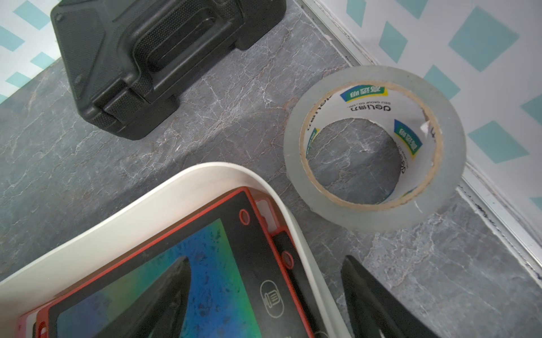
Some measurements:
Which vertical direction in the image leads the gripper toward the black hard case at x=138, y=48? Up
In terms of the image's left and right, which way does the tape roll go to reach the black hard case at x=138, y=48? Left
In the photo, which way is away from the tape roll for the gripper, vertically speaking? Down
